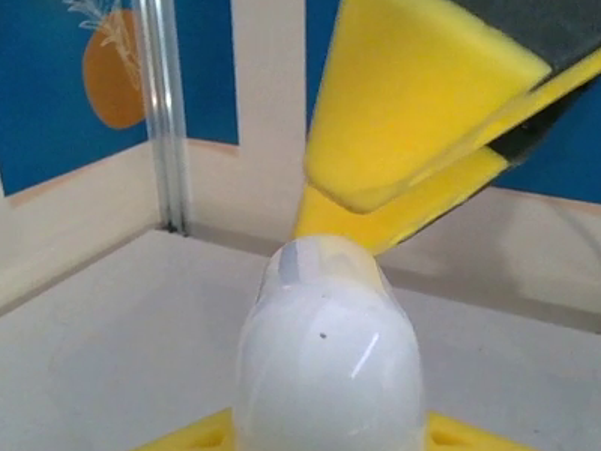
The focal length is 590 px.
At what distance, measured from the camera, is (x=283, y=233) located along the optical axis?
898mm

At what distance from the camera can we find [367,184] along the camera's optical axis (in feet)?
0.326

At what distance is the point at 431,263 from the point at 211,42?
43.3 cm

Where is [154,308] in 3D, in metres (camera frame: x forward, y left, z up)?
(0.709, 0.173, -0.099)

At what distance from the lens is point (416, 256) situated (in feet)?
2.624

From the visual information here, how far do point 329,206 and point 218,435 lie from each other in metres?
0.076

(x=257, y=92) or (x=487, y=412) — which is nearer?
(x=487, y=412)

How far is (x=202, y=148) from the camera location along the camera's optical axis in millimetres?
911

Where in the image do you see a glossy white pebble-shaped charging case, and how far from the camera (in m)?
[331,418], 0.055 m

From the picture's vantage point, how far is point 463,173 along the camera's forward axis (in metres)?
0.156

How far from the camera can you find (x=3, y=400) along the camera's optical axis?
0.567 meters

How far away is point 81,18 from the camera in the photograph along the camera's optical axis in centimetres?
75.4

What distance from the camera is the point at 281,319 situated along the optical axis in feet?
0.200

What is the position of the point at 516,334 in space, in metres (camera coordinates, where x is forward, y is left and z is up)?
(0.644, -0.239, -0.120)

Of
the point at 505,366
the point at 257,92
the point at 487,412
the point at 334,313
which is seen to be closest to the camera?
the point at 334,313

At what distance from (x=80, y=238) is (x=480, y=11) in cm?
80.4

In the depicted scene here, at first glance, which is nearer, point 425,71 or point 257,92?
point 425,71

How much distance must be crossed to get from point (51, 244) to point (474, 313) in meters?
0.539
